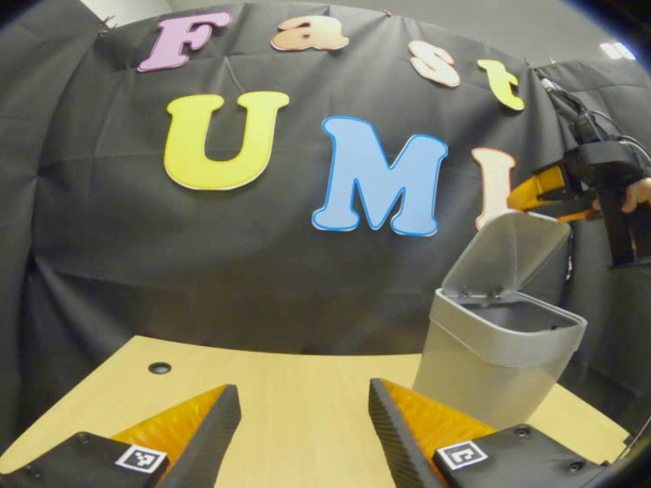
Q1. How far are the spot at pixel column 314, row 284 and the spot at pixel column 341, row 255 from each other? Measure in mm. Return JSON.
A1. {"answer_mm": 101}

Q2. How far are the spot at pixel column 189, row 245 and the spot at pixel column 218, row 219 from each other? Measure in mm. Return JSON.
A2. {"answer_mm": 99}

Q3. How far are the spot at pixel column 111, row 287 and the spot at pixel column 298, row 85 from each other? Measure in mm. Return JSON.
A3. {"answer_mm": 778}

